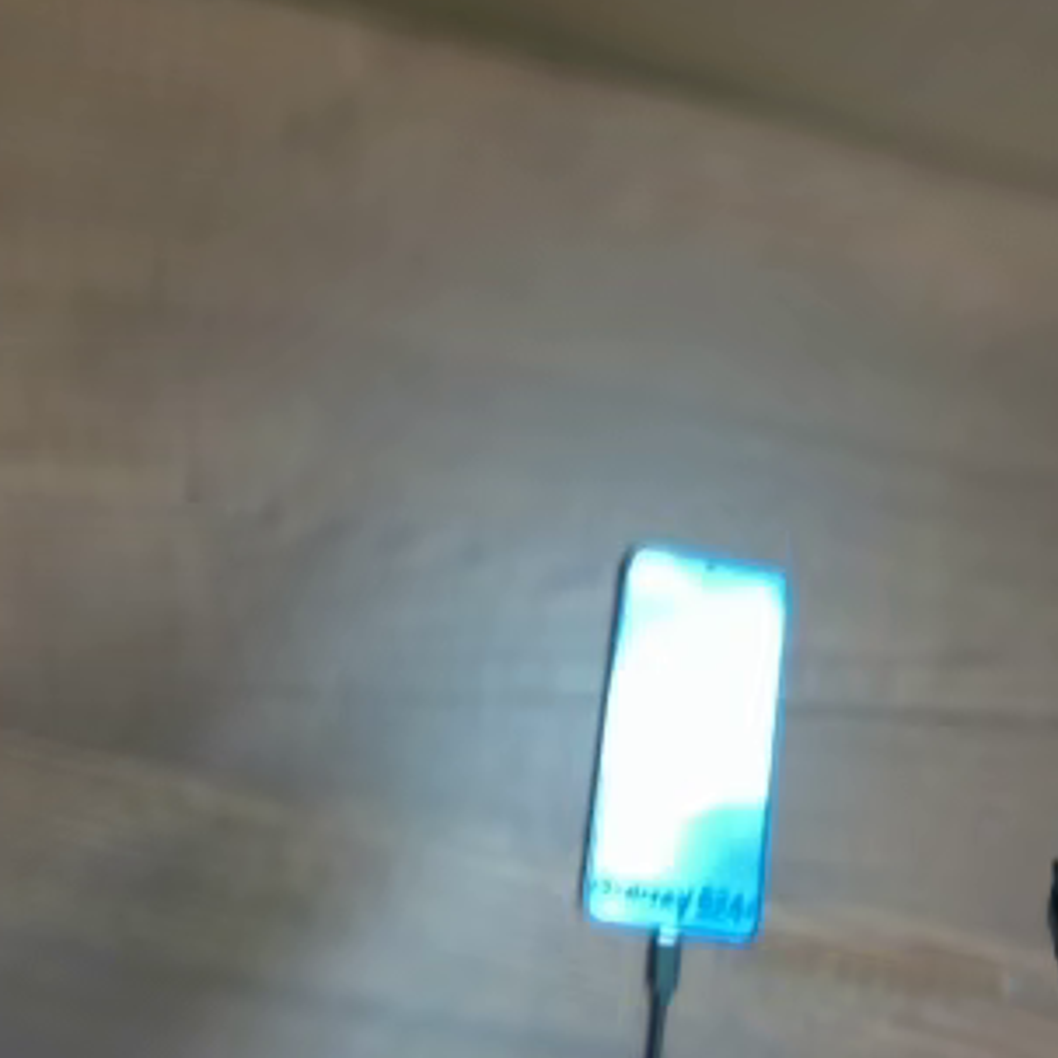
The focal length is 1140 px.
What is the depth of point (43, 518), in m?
0.491
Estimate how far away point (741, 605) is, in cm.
50.9
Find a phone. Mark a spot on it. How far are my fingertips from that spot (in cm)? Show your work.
Where the fingertips would meet: pixel (442, 865), depth ≈ 9.5 cm
Phone: pixel (696, 672), depth ≈ 50.0 cm
Forward = object depth − fingertip depth = 50.0 − 9.5 = 40.5 cm
Right of the fingertips ≈ 10.8 cm
Down from the fingertips ≈ 5.8 cm
Distance = √(forward² + right² + down²) = √(40.5² + 10.8² + 5.8²) = 42.3 cm
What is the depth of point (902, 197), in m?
0.584
